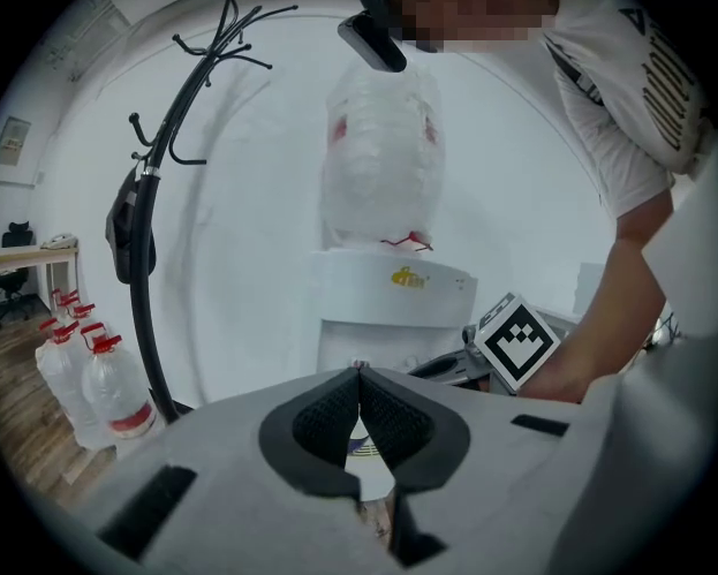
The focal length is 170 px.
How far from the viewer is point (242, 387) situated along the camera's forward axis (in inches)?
22.10

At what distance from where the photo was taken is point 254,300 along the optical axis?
20.20 inches

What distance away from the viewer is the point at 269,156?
0.439 metres

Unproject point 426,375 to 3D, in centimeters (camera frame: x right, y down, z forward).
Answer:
(9.7, 12.6, 22.6)

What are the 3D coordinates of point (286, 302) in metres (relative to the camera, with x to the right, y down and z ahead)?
(-0.230, 0.048, 0.527)

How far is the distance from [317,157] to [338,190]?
28.2cm

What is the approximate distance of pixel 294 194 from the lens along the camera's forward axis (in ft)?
1.555

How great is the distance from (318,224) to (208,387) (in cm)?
82.2

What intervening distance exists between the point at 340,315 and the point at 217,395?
78.4 centimetres

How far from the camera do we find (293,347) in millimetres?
554

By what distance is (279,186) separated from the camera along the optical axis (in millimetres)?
463

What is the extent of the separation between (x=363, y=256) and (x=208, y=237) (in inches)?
22.14

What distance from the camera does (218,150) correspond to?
0.401 meters

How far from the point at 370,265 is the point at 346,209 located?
5.47 inches

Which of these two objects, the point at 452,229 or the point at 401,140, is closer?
the point at 401,140

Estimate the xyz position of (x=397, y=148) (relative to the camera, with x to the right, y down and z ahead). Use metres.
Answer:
(0.070, -0.254, 0.262)

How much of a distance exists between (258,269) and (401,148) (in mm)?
501

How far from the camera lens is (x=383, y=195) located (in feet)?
0.943

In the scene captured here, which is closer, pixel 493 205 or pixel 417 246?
pixel 417 246

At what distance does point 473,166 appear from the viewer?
530 millimetres

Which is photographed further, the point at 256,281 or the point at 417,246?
the point at 256,281

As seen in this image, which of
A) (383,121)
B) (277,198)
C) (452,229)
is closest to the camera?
(383,121)

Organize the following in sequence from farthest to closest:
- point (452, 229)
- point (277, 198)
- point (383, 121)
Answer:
point (452, 229)
point (277, 198)
point (383, 121)
